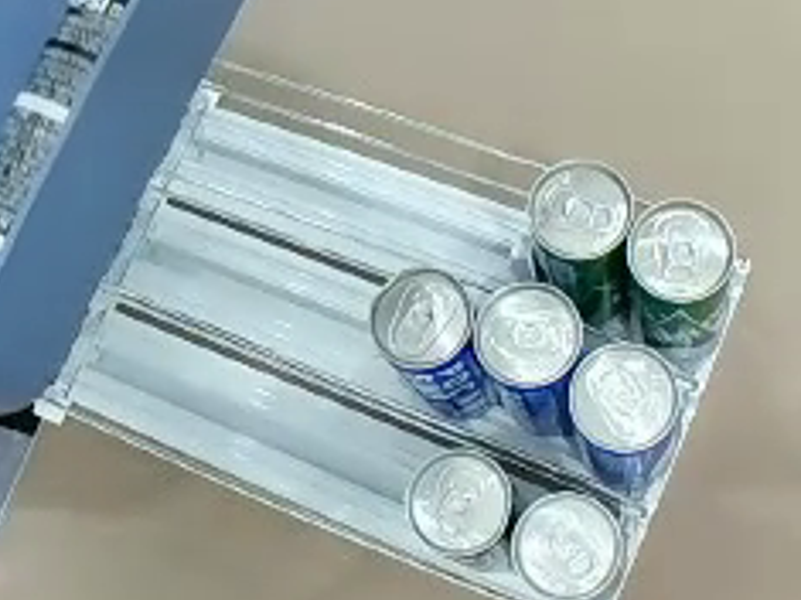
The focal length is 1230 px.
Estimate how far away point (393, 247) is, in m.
0.743
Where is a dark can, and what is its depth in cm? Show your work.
Position in the image: (530, 339)
Edge pixels: (482, 359), (577, 359)
Apparent span = 577 - 482 = 95 px
Real span ≈ 4.4 cm
Depth = focal length × real span / apparent span = 1230 × 4.4 / 95 = 57.0 cm
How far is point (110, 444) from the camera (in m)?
0.763
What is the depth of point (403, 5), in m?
0.785
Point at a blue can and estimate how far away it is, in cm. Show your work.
Position in the image: (424, 308)
Edge pixels: (390, 357), (472, 336)
Apparent span = √((472 - 390)² + (357 - 336)²) = 85 px
Real span ≈ 4.1 cm
Depth = focal length × real span / apparent span = 1230 × 4.1 / 85 = 59.3 cm
